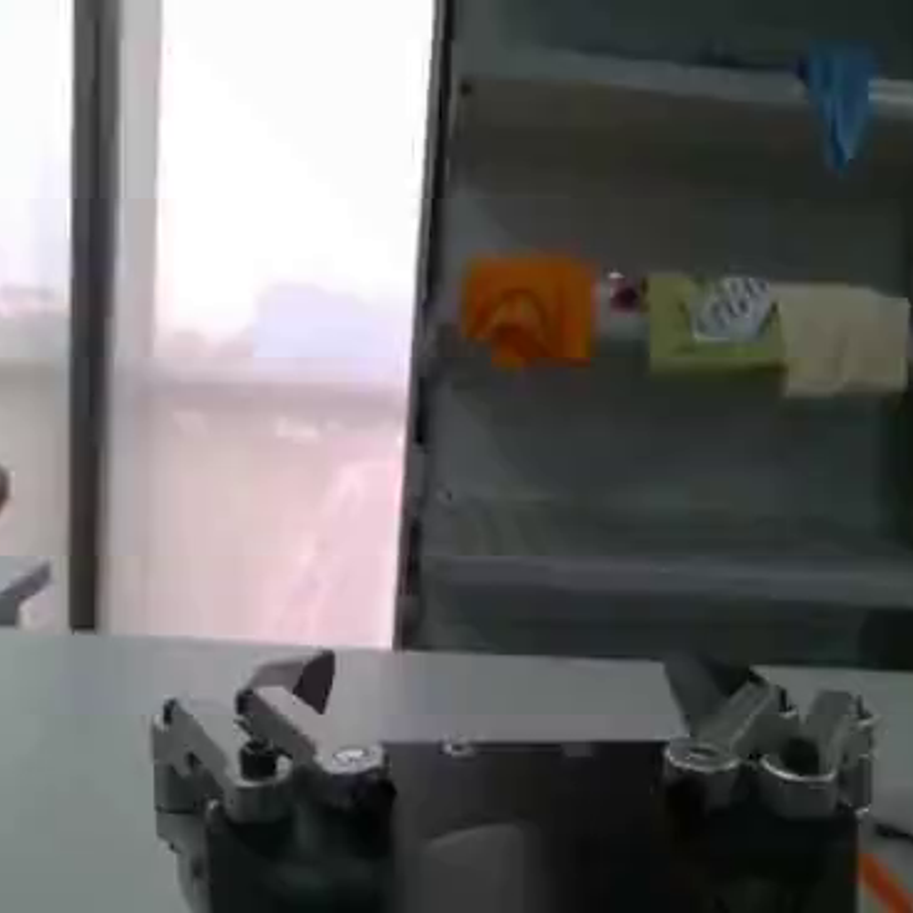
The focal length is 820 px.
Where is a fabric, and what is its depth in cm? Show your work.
Location: (844, 321)
Opposite edges: (841, 286), (841, 393)
Apparent span = 393 - 286 = 107 px
True span ≈ 15.4 cm
Depth = focal length * true span / apparent span = 820 * 15.4 / 107 = 118.0 cm
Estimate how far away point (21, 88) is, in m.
1.668
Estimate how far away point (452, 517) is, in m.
1.402
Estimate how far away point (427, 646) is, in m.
1.558
